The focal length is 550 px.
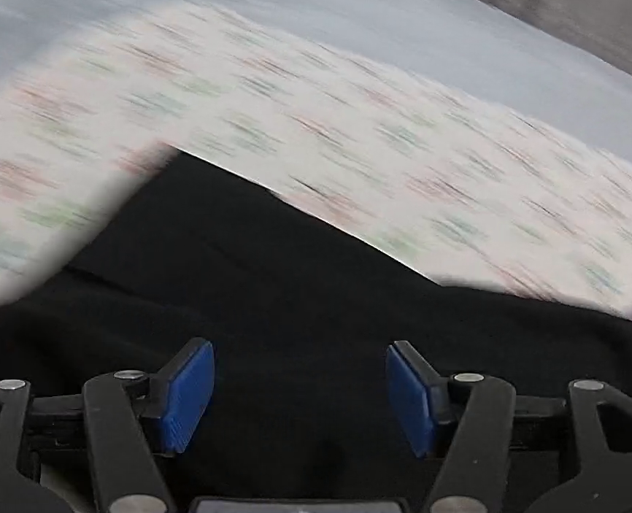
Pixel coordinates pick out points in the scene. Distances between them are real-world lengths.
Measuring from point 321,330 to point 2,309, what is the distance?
0.472ft

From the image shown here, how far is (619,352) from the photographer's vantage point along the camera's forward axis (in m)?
0.29

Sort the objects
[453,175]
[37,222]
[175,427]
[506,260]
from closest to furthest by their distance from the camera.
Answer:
[175,427] < [37,222] < [506,260] < [453,175]

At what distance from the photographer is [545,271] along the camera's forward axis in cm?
37.5

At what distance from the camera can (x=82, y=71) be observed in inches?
15.60

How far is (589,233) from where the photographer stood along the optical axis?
43.8 cm

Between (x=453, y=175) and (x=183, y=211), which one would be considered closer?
(x=183, y=211)

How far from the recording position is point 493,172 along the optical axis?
0.47 metres

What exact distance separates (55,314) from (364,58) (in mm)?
498

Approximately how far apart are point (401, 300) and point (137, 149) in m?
0.20

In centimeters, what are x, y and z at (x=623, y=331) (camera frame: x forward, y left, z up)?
(30.1, -19.2, -4.9)

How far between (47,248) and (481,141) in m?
0.41

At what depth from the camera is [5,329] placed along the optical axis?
7.67 inches

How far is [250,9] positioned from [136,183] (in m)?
0.44

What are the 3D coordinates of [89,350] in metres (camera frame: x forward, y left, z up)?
(0.186, 0.083, -0.035)

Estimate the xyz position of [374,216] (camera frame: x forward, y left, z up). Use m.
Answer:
(0.368, -0.040, 0.027)

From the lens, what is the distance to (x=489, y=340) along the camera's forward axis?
27.6 centimetres

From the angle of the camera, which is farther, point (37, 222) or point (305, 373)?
point (37, 222)

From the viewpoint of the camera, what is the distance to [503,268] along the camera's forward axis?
0.36 metres

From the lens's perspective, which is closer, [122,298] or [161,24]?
[122,298]

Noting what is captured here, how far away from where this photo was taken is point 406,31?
754 millimetres

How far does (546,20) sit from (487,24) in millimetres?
1231

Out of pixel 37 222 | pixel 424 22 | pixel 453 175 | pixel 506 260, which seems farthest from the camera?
pixel 424 22
